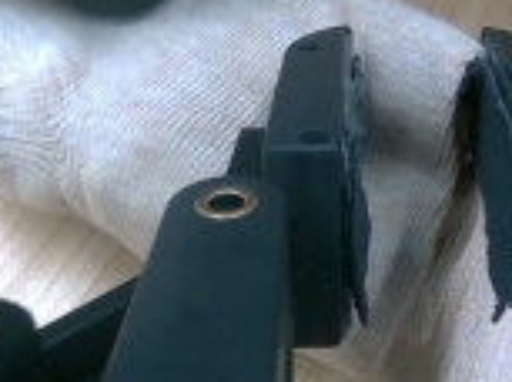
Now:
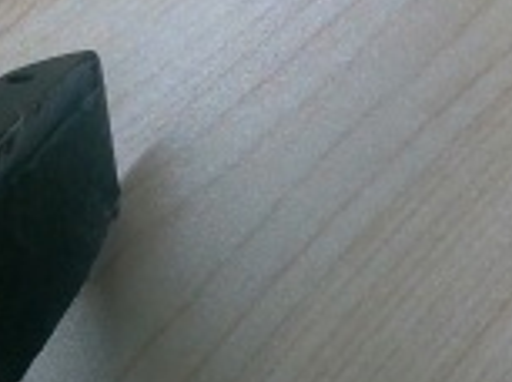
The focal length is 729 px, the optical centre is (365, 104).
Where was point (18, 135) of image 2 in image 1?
on the gripper
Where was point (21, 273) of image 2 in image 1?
on the gripper
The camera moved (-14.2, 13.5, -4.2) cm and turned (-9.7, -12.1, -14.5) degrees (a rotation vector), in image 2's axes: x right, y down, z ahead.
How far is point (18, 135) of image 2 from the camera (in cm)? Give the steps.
Same point in image 1: it moves with the camera, so can't triangulate
Depth ≈ 7.1 cm
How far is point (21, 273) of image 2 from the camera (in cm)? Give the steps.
Same point in image 1: it moves with the camera, so can't triangulate
Depth ≈ 6.9 cm
